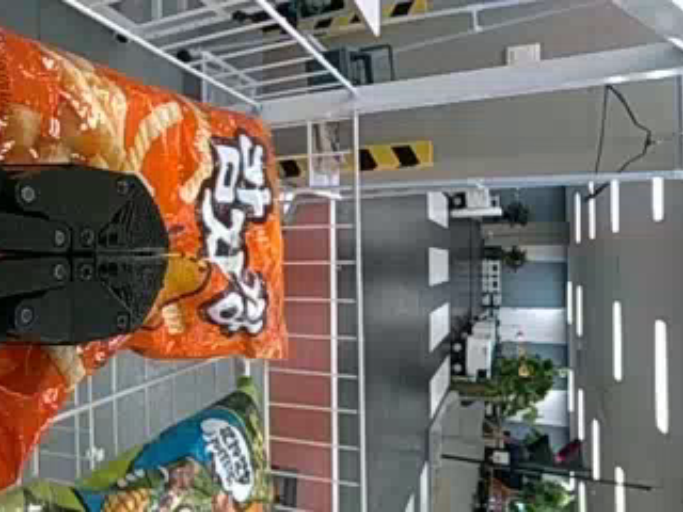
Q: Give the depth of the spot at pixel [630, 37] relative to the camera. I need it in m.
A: 1.693m
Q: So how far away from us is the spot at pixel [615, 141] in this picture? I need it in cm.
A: 173.3cm
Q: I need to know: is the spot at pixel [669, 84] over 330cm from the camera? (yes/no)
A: No
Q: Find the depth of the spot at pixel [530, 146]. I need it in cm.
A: 185.0cm
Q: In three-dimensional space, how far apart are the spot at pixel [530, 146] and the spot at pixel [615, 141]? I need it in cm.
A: 29.0cm
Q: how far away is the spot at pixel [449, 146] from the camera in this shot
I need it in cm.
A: 196.7cm
